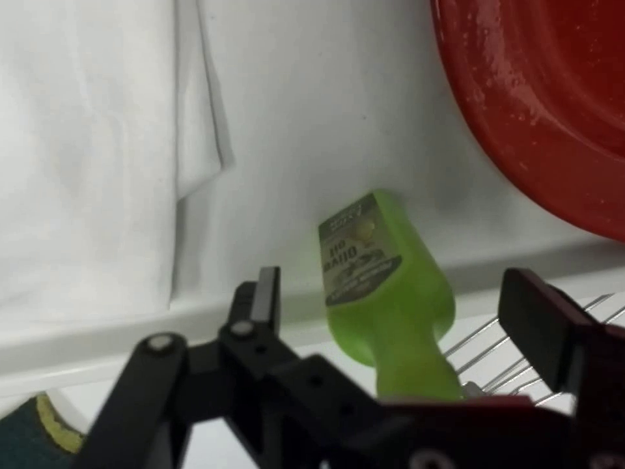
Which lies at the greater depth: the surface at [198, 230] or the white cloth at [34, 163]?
The surface at [198, 230]

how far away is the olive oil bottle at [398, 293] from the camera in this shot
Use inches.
Around 6.0in

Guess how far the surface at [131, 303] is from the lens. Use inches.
Around 8.9in

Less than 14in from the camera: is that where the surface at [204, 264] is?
Yep

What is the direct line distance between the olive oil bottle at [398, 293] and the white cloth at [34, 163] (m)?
Around 0.149m

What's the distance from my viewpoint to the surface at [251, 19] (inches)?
Around 7.5in

